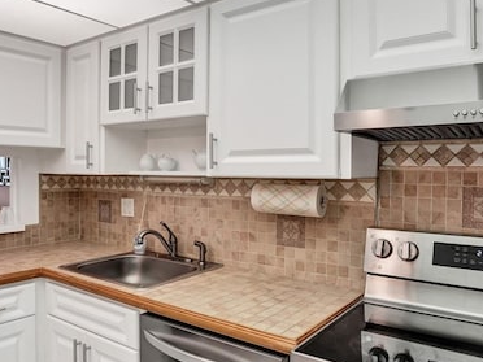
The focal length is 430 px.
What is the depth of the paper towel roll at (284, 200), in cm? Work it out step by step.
Endpoints: (249, 197), (327, 201)
True size ≈ 32.1 cm
Size in pixels = √((327 − 249)² + (201 − 197)²) = 78 px
Distance from the camera = focal length × true size ÷ size in pixels = 430 × 32.1 ÷ 78 = 177.0 cm
